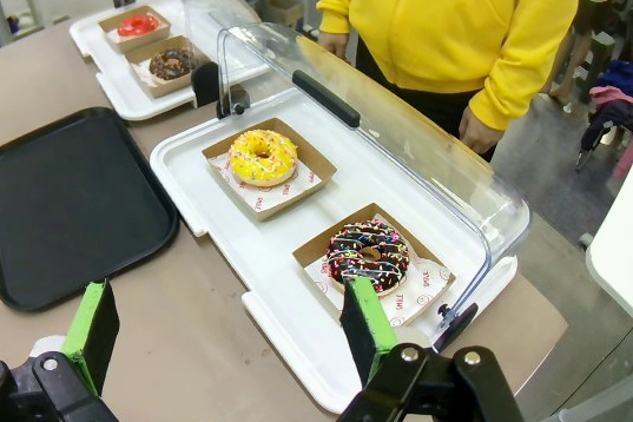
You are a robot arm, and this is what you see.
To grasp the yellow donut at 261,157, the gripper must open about 0.09 metres.
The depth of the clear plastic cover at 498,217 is 0.32 metres.
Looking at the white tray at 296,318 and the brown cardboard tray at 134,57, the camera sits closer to the white tray.
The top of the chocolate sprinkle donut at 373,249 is 0.05 metres above the table.
